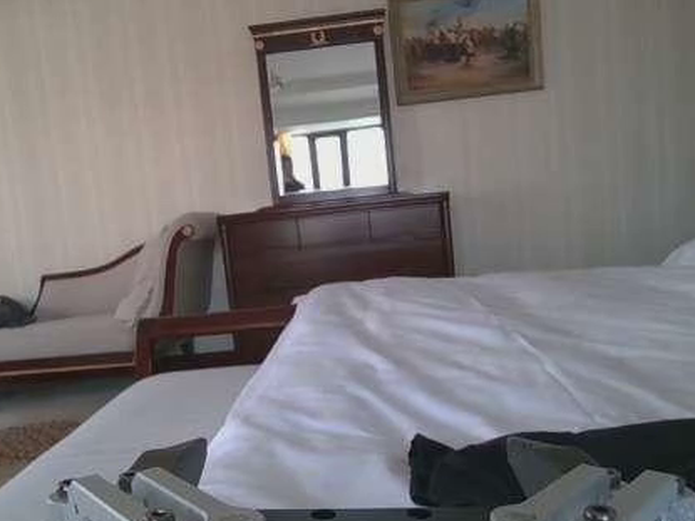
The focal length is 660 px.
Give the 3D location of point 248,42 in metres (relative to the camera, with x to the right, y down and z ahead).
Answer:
(-0.557, -1.219, 3.760)

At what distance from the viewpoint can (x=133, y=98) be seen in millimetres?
3796

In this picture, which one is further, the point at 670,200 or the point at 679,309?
the point at 670,200

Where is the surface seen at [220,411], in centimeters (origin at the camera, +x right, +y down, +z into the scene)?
(-26.5, 31.5, 135.1)

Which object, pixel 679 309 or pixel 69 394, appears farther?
pixel 69 394

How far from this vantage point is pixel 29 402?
3330 mm

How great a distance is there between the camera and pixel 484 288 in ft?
4.883

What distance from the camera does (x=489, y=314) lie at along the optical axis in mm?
1139

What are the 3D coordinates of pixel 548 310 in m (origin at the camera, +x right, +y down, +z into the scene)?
(0.355, 0.090, 1.178)

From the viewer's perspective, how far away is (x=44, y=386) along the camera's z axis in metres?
3.655

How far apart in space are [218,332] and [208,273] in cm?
168.1

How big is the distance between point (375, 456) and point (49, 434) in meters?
2.667

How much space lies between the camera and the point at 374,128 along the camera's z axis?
147.26 inches

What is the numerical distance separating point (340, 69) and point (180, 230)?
1335 millimetres

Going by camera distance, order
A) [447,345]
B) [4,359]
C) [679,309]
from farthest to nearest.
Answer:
[4,359]
[679,309]
[447,345]

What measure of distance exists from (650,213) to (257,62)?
7.701ft

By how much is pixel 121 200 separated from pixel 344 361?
3.237 meters

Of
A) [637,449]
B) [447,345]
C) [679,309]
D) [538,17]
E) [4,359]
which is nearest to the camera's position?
[637,449]

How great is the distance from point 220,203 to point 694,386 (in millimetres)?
3347

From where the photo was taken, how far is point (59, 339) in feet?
10.437

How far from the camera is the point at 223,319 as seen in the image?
6.076 ft

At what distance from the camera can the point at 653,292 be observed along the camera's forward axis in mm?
1280

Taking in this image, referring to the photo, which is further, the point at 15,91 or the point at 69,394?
the point at 15,91
